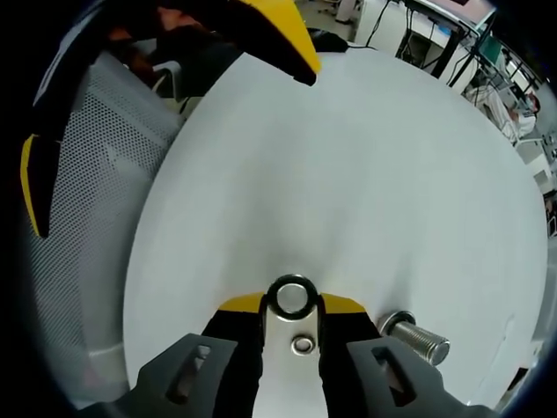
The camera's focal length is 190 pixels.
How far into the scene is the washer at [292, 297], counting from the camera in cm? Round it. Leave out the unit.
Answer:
13
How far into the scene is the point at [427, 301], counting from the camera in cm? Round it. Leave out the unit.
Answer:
11
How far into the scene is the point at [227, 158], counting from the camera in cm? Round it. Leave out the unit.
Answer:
16
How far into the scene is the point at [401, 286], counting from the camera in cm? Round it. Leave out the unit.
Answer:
12
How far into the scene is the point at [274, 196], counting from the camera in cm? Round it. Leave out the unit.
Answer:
15
